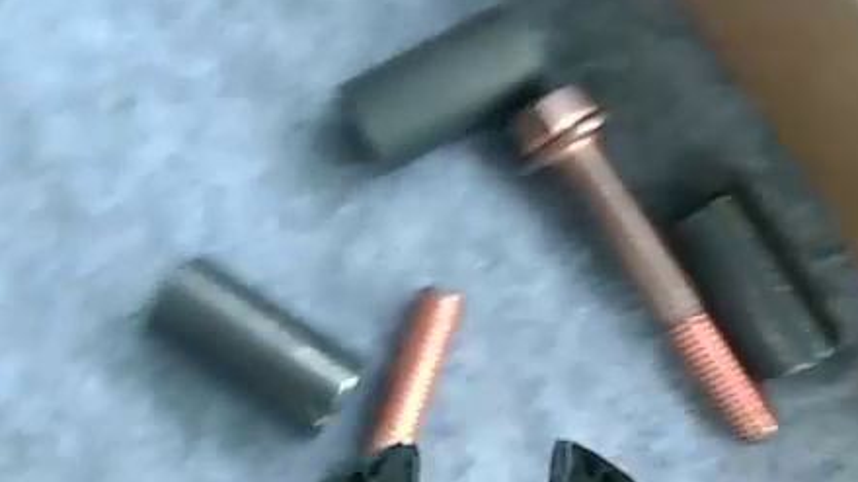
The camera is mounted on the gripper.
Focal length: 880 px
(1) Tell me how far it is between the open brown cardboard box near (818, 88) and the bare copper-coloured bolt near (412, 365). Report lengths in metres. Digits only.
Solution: 0.085
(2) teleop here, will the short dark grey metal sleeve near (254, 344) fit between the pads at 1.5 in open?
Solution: Yes.
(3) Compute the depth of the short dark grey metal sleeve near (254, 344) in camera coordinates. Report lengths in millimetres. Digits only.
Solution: 145
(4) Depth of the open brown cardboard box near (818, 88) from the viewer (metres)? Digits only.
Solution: 0.151
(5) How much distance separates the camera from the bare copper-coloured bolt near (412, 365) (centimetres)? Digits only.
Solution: 15.7
